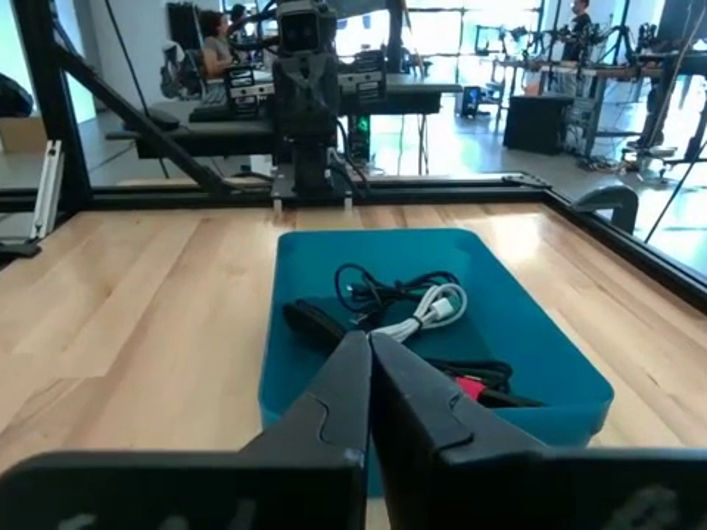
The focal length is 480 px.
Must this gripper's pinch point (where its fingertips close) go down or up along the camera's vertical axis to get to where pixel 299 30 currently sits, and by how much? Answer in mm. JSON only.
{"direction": "up", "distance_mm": 282}

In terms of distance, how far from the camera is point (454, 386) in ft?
0.255

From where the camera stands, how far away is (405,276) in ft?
1.529

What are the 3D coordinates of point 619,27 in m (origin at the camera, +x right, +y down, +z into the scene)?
(2.108, -1.889, 3.898)

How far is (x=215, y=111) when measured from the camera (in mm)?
1078

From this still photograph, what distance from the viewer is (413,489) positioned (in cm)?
7.1

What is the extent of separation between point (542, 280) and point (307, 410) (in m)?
0.497

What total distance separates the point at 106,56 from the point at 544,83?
13.208 ft

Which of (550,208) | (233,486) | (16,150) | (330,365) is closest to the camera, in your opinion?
(233,486)

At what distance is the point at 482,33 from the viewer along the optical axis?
14.408 ft

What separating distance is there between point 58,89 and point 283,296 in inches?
19.38

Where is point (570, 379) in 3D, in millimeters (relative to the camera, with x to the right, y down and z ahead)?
(126, 67, 283)

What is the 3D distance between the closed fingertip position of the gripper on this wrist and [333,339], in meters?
0.264

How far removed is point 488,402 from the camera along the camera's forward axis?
11.39 inches

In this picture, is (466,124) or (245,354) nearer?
(245,354)

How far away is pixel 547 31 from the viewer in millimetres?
4187

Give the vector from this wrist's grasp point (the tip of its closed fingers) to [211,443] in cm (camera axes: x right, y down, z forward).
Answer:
(-9.5, 9.5, 19.0)

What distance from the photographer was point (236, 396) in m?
0.340

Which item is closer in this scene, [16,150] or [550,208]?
[550,208]

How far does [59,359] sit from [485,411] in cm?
40.4

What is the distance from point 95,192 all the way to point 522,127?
14.406 feet

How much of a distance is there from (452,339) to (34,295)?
41.7cm

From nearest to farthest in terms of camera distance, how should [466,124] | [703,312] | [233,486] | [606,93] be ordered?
1. [233,486]
2. [703,312]
3. [606,93]
4. [466,124]

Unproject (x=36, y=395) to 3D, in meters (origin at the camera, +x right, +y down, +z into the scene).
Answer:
(-0.234, 0.096, 0.335)

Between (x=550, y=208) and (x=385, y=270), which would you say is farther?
(x=550, y=208)

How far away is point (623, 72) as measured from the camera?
3933 mm

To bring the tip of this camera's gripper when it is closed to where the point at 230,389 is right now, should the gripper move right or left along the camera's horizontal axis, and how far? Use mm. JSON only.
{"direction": "left", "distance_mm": 96}
